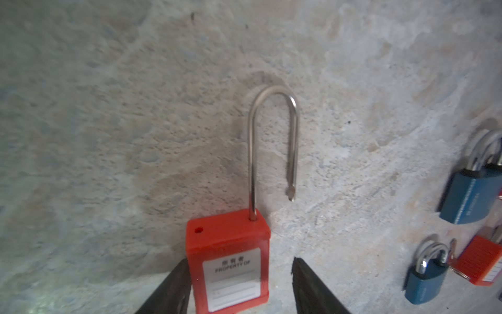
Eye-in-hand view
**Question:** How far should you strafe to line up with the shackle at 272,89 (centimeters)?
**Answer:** 1.5 cm right

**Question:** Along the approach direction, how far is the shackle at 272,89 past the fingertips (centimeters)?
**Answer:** About 2.6 cm

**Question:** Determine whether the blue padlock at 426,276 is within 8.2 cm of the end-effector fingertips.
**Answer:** Nope

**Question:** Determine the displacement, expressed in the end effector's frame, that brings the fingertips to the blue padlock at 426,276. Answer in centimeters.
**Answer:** 17.5 cm right / 7.2 cm down / 4.1 cm forward

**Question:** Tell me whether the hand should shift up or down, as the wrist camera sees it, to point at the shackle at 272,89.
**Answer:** Up

